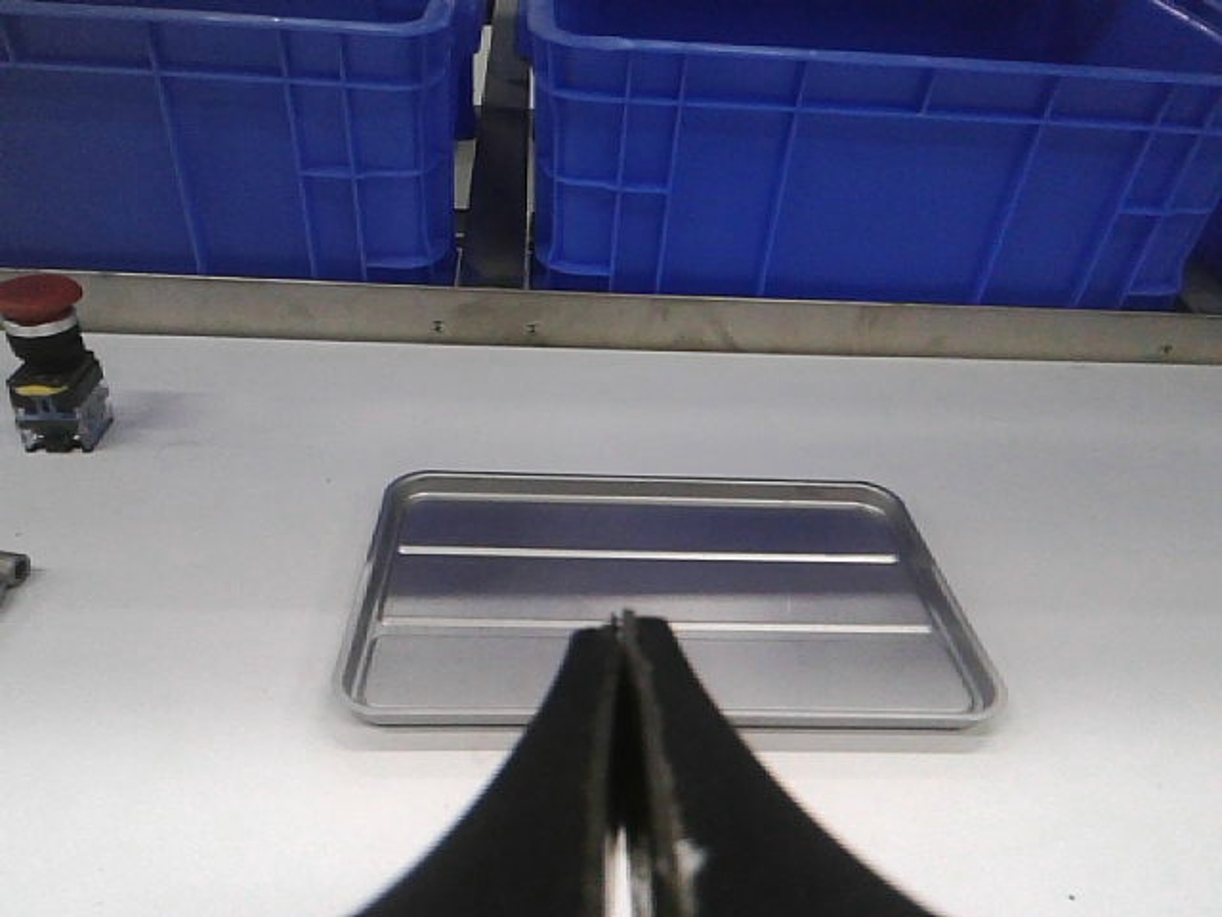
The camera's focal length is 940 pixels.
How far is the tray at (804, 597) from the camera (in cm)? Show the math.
Real span ≈ 23.9 cm
Opposite edges: (360, 598), (956, 602)
Span in the image = √((956 - 360)² + (602 - 598)²) = 596 px
Depth = focal length × real span / span in the image = 940 × 23.9 / 596 = 37.7 cm
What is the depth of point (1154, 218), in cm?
56.6
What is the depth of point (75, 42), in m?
0.472
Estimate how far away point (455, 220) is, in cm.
63.3
